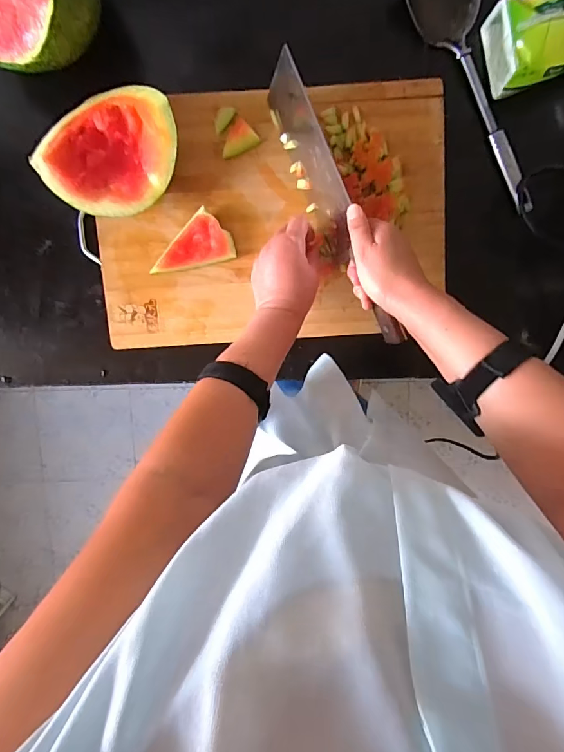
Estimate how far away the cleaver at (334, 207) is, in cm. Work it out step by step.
Endpoints: (275, 68), (386, 341)
Physical span ≈ 32.9 cm
Span in pixels = √((386 - 275)² + (341 - 68)²) = 295 px
Focal length ≈ 420 px
Distance = focal length × physical span / span in pixels = 420 × 32.9 / 295 = 46.8 cm
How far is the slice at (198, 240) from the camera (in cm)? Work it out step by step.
Endpoints: (206, 210), (150, 273)
Physical span ≈ 10.2 cm
Span in pixels = √((206 - 150)² + (273 - 210)²) = 84 px
Distance = focal length × physical span / span in pixels = 420 × 10.2 / 84 = 51.0 cm
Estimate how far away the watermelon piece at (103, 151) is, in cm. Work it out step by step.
Endpoints: (30, 157), (177, 157)
Physical span ≈ 16.2 cm
Span in pixels = 177 - 30 = 147 px
Distance = focal length × physical span / span in pixels = 420 × 16.2 / 147 = 46.3 cm
